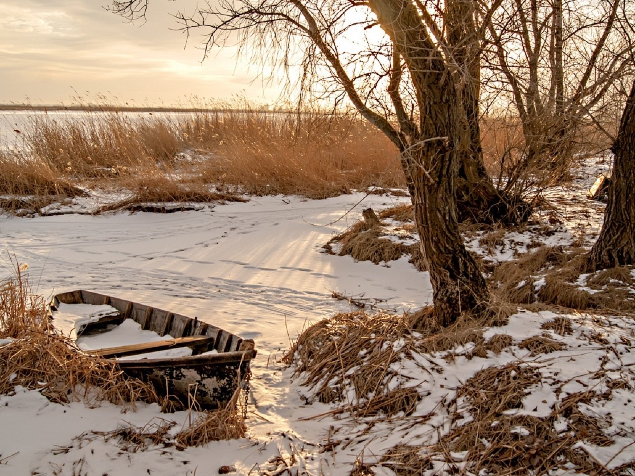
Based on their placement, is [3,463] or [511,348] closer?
[3,463]

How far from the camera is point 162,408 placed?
346 cm

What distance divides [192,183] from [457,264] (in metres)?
7.90

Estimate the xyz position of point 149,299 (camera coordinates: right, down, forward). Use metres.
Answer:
(-1.92, 0.70, 5.86)

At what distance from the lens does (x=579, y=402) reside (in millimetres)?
2852

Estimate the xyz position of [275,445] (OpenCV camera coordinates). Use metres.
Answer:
(-0.26, 1.27, 3.11)

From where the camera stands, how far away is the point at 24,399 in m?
3.37

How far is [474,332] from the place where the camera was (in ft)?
12.0

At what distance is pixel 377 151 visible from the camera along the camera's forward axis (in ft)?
40.0

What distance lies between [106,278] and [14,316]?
8.62ft

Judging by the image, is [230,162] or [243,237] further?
[230,162]

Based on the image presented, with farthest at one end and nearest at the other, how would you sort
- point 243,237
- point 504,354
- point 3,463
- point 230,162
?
point 230,162 → point 243,237 → point 504,354 → point 3,463

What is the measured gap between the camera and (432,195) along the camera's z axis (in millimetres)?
3620

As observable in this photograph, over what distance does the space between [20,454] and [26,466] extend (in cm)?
13

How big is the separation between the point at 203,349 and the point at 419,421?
6.21 ft

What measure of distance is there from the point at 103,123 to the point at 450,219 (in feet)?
38.3

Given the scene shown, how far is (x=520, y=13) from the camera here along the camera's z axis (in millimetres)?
4376

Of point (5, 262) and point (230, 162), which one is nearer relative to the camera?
point (5, 262)

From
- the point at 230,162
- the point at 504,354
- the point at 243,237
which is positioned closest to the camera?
the point at 504,354

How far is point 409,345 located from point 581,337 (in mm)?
1216

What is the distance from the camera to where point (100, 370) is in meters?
3.53

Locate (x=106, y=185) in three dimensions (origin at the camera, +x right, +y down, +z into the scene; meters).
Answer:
(-4.47, -1.12, 10.91)

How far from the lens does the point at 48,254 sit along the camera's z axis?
7.69 m
